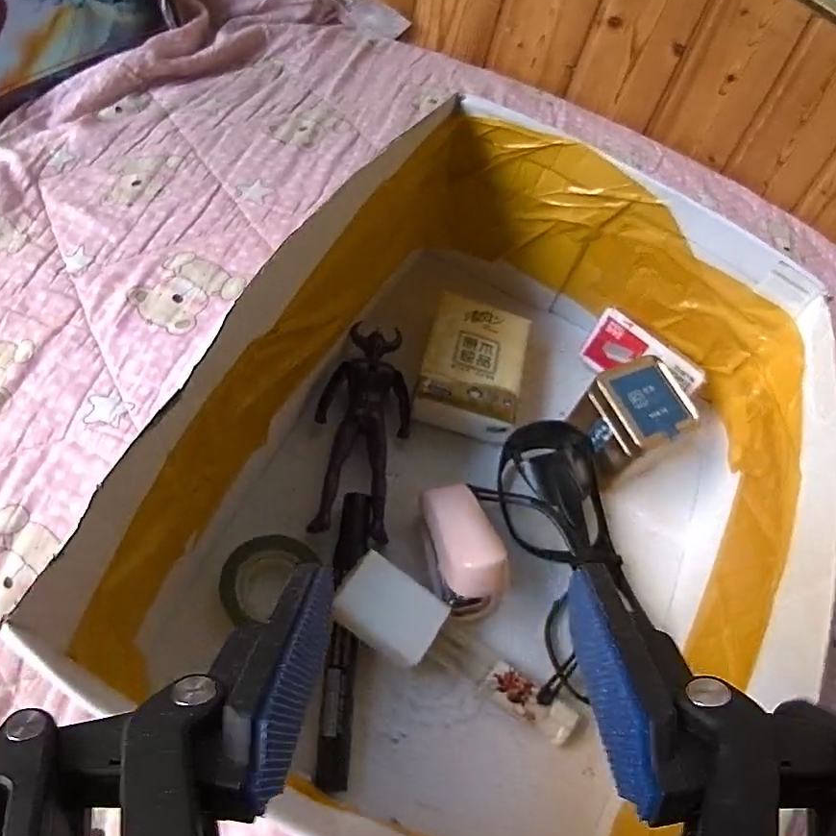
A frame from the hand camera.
Question: Locate a red-and-white carton with one point.
Answer: 620,345

Question: Estimate the camera's range to the tissue pack. Tell me briefly.
Answer: The z-distance from the camera to the tissue pack is 303 mm.

Question: Where in the image can you see the pink stapler?
Answer: 464,547

Question: Locate the blue-lidded tin and estimate the distance from the camera (millimeters).
Answer: 644,412, 285 mm

